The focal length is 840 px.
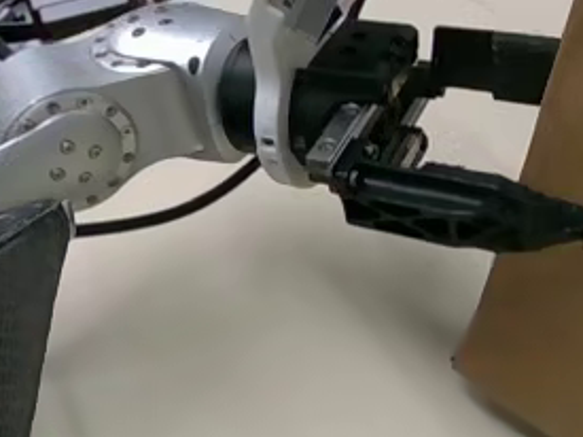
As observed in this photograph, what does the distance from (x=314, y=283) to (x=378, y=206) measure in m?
0.13

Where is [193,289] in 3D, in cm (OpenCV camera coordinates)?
(-4.7, 3.4, 41.0)

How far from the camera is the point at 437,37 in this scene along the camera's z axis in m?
0.31

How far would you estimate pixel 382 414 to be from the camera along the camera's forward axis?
0.34 metres

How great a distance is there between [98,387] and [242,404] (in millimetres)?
70

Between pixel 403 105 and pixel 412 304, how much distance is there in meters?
0.11

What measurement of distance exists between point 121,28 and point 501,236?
16.6 centimetres

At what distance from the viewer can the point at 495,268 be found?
29.8 cm

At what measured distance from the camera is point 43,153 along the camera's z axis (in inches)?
11.79

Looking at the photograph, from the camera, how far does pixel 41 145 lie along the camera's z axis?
0.30 meters

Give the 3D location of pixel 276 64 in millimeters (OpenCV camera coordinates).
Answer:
(-5, -50, 271)

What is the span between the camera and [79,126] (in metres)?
0.30

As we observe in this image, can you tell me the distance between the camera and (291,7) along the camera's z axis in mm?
252

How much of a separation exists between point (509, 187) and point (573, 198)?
26 millimetres

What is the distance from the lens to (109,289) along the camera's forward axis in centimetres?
42.1

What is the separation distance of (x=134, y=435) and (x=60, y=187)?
11.5cm

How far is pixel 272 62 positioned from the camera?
270 millimetres

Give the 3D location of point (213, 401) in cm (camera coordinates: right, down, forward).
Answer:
(-3.3, 7.7, 36.2)
